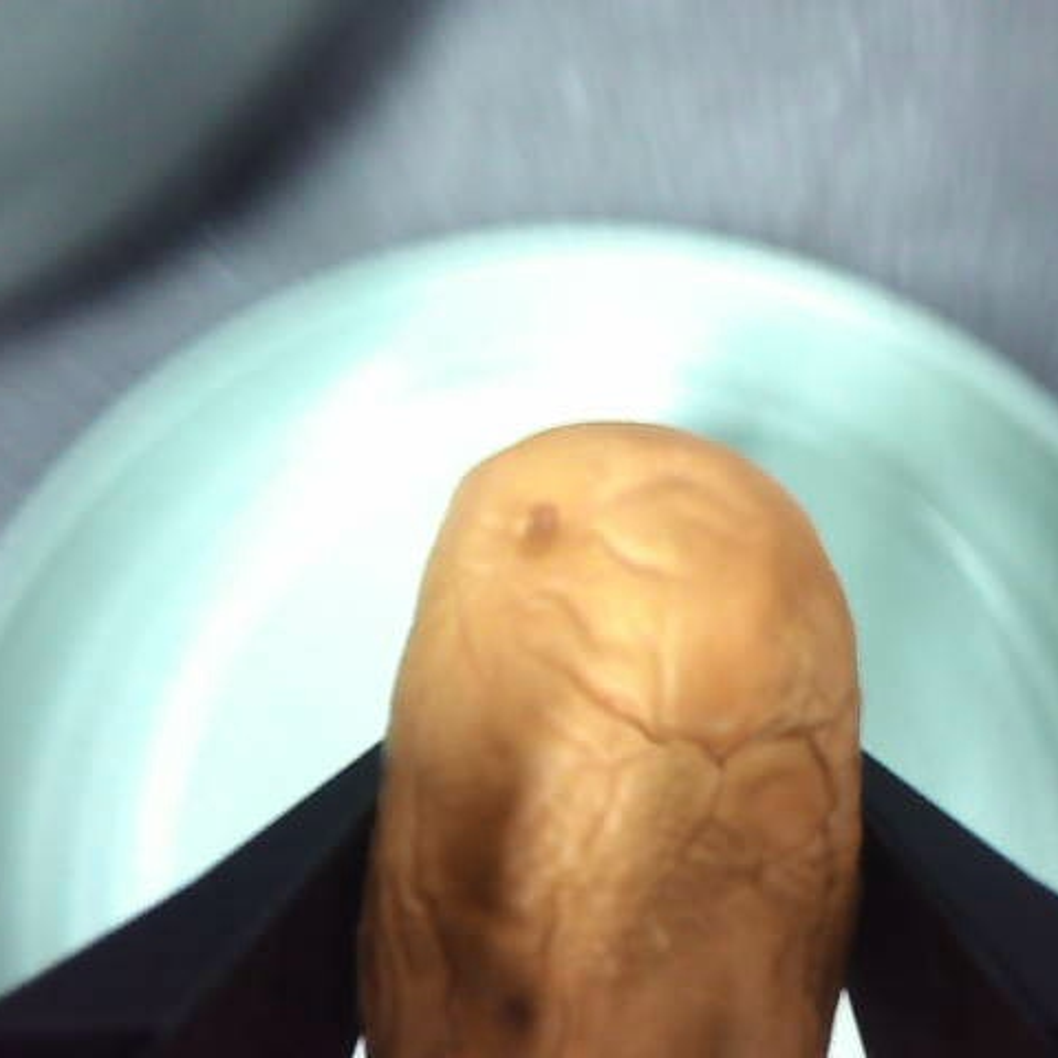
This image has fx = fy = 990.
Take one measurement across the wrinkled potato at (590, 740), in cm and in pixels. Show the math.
Real span ≈ 4.7 cm
Edge pixels: (389, 740), (856, 740)
Span in the image = 856 − 389 = 467 px
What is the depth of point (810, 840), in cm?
9.2
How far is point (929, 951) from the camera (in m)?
0.08
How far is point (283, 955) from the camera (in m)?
0.08
